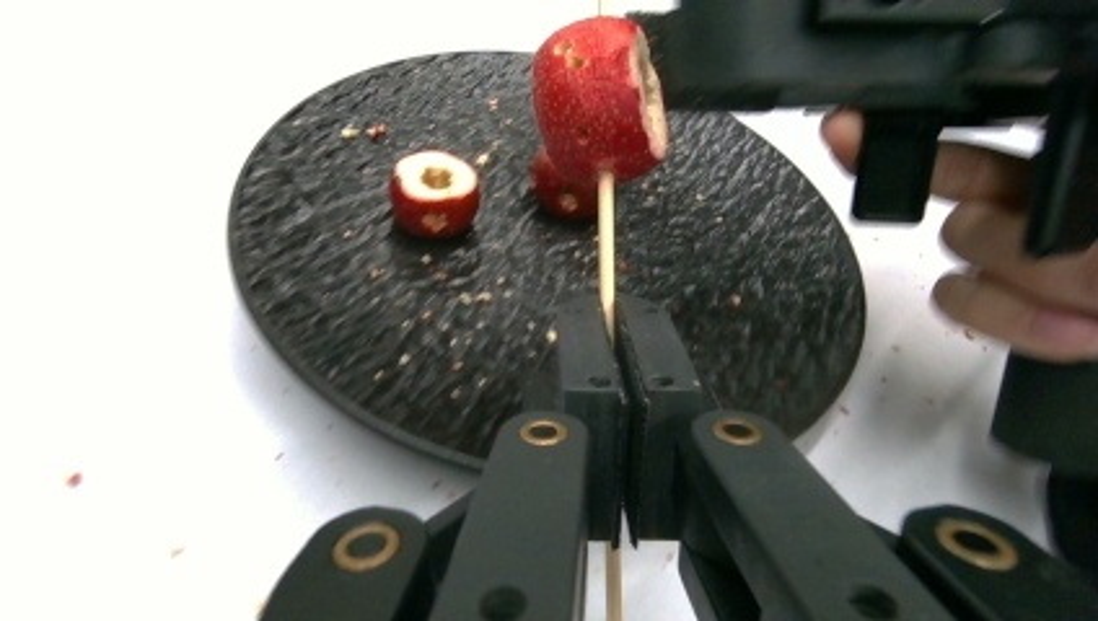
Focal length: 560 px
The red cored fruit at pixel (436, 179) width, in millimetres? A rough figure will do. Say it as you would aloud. Twenty-eight millimetres.
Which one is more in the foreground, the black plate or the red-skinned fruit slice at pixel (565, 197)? The black plate.
